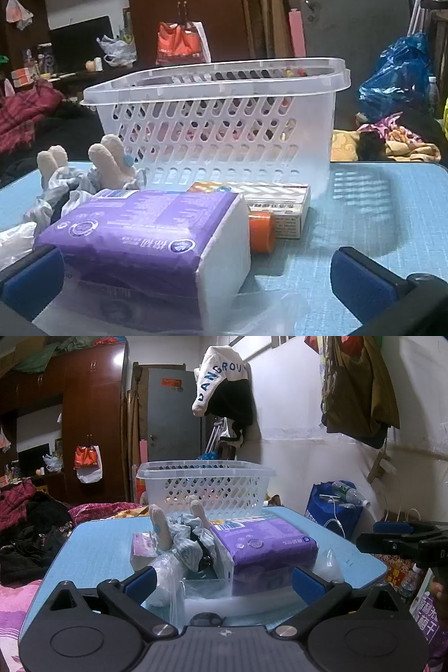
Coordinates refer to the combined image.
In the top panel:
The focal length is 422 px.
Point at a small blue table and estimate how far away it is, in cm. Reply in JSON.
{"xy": [405, 224], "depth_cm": 34.9}
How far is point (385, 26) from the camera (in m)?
2.528
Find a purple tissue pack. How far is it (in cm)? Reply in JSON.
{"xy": [147, 241], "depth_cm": 22.1}
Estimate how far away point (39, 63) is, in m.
3.347
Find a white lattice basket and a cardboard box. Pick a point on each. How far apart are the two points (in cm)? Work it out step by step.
White lattice basket: at (220, 123), depth ~ 41.1 cm
Cardboard box: at (277, 204), depth ~ 37.1 cm
Offset in the image plane ~ 9.0 cm
Depth offset = 41.1 - 37.1 = 4.0 cm
Total distance = sqrt(offset in the image plane**2 + depth offset**2) = sqrt(9.0**2 + 4.0**2) = 9.8 cm
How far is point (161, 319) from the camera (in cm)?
22.1
